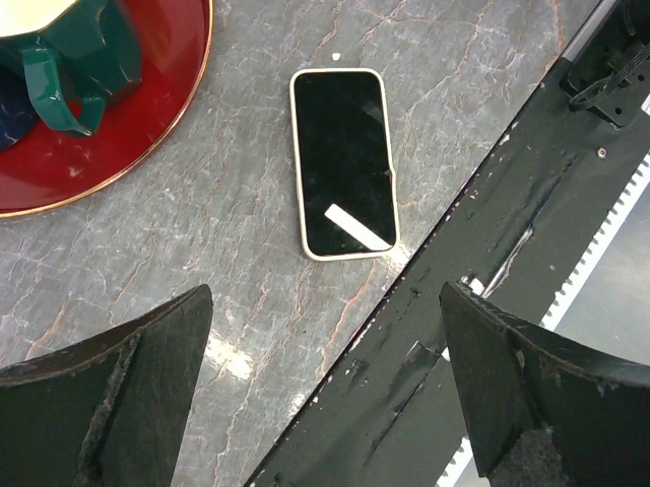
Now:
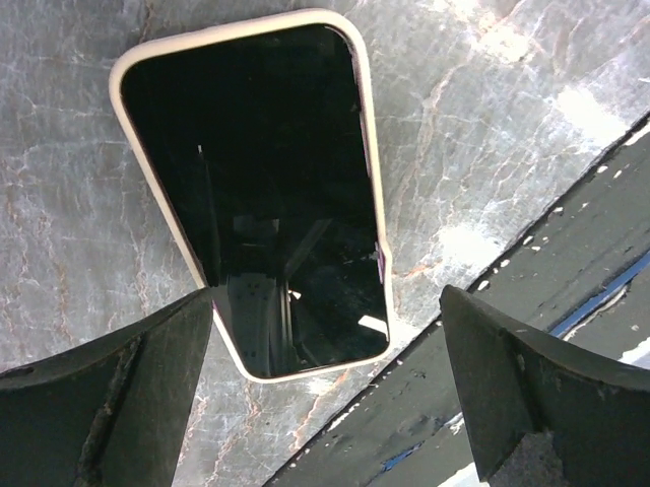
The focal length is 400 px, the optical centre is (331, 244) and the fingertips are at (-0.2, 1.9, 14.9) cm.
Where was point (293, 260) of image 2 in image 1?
[346, 168]
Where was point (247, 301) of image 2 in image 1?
[319, 188]
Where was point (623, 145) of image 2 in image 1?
[498, 145]
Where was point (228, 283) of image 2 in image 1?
[312, 176]
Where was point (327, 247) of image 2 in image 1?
[363, 163]
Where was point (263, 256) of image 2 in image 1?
[333, 163]
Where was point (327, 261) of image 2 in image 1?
[363, 171]
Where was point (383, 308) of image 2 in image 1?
[392, 210]
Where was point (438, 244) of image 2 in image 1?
[419, 185]
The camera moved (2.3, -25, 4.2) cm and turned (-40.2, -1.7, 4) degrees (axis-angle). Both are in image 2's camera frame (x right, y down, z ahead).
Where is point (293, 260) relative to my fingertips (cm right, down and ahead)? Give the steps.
Match in image 1: (346, 168)
Lens distortion: small
With the camera's turn undone = (346, 168) rotated by (40.2, 1.7, -4) degrees = (348, -252)
Parallax in y = -252 − 260 = -512 px
Pixels from centre = -252 − 244 = -496 px
Depth = (focal length × move down − pixels from centre × move ahead) / parallax = (400 × (-25) − (-496) × 4.2) / (-512) = (-10000 − (-2083.2)) / (-512) = -7916.8 / (-512) = 15.5 cm
Right of the camera = (x − centre x) × depth / focal length = (293 − 331) × 15.5 / 400 = -1.5 cm
Down from the camera = (y − centre y) × depth / focal length = (260 − 244) × 15.5 / 400 = 0.6 cm
Offset = (right, down, depth) − fingertips = (-1.5, 0.6, 15.5) − (-0.2, 1.9, 14.9) = (-1.3, -1.3, 0.6) cm
Between the fingers? maybe
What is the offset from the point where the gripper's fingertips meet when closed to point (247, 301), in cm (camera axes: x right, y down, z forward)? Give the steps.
Match in image 1: (319, 188)
Lens distortion: small
With the camera's turn undone = (319, 188) rotated by (40.2, 1.7, -4) degrees = (309, -201)
Parallax in y = -201 − 301 = -502 px
Pixels from centre = -201 − 244 = -445 px
Depth = (focal length × move down − pixels from centre × move ahead) / parallax = (400 × (-25) − (-445) × 4.2) / (-502) = (-10000 − (-1869)) / (-502) = -8131 / (-502) = 16.2 cm
Right of the camera = (x − centre x) × depth / focal length = (247 − 331) × 16.2 / 400 = -3.4 cm
Down from the camera = (y − centre y) × depth / focal length = (301 − 244) × 16.2 / 400 = 2.3 cm
Offset = (right, down, depth) − fingertips = (-3.4, 2.3, 16.2) − (-0.2, 1.9, 14.9) = (-3.2, 0.4, 1.3) cm
Between the fingers? maybe
